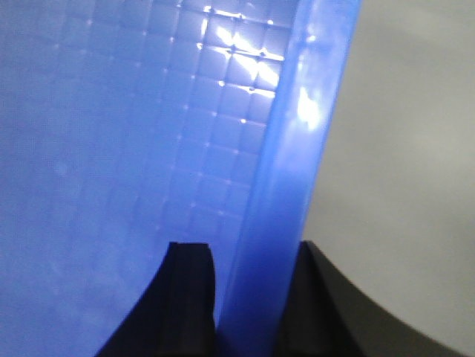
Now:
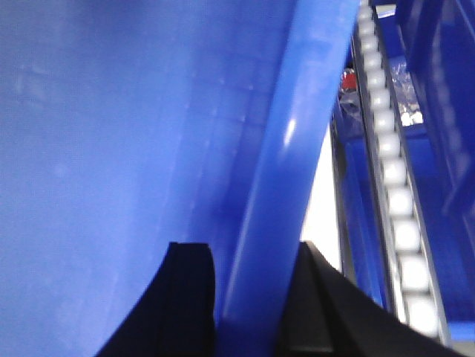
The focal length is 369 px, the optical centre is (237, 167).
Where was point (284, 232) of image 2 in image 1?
[284, 235]
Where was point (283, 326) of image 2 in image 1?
on the gripper
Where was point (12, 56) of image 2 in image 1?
[12, 57]
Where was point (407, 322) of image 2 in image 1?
[407, 322]
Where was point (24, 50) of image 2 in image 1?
[24, 50]
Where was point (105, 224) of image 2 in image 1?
[105, 224]
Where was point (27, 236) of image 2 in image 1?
[27, 237]
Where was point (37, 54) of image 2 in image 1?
[37, 55]
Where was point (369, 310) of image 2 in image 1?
on the gripper
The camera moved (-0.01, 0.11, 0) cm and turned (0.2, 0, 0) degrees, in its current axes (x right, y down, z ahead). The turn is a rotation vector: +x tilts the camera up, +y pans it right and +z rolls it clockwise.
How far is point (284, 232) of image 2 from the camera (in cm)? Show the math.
In image 1: (284, 235)
Lens distortion: small
Corrected for the turn = (284, 235) rotated by (-0.2, 0, 0) degrees = (284, 236)
Parallax in y = 236 - 232 = 4 px, too small to triangulate
Depth ≈ 9.1 cm
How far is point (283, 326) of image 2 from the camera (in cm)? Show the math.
In image 1: it moves with the camera, so can't triangulate
Depth ≈ 7.9 cm
